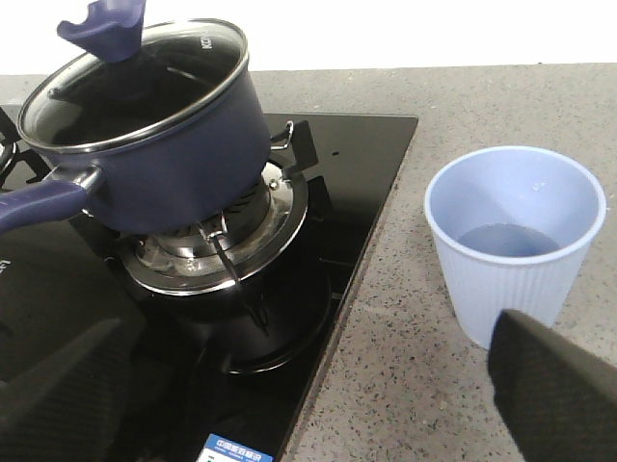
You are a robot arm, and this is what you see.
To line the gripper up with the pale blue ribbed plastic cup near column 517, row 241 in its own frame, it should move 5.0 in right and 1.6 in down.
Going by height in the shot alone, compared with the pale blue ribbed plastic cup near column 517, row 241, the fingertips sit lower.
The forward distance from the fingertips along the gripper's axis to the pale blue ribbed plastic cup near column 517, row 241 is 6.5 in.
